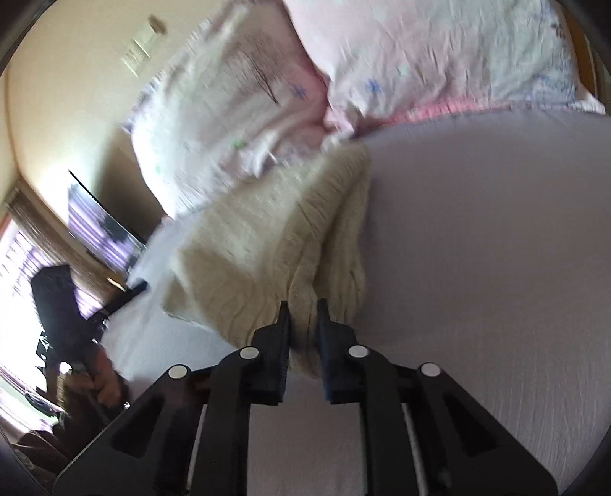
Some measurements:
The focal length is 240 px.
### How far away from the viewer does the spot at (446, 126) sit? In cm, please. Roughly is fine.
23 centimeters

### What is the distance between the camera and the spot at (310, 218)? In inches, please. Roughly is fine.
6 inches

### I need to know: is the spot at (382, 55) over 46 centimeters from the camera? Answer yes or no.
No

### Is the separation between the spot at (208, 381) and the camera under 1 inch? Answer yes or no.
No

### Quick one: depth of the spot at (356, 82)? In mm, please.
248 millimeters

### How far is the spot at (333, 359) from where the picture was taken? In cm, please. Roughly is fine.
8 centimeters

